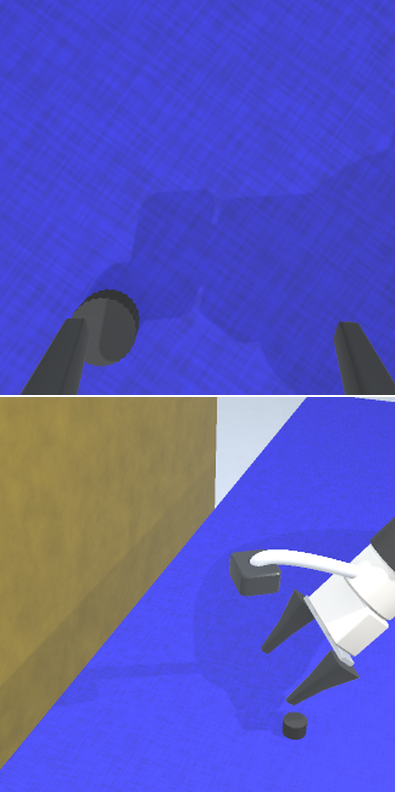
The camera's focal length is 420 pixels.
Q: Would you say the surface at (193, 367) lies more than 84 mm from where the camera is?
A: Yes
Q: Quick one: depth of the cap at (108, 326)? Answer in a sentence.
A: I'd say 157 mm.
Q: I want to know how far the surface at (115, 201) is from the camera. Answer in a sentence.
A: The depth is 175 mm.
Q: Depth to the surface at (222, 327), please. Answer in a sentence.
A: Its depth is about 177 mm.
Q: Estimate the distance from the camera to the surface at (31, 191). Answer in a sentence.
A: It's roughly 173 mm from the lens.
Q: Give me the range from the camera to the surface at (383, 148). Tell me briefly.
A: Around 183 mm.
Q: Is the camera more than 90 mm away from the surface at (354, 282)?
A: Yes
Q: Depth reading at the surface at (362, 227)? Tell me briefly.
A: About 181 mm from the camera.
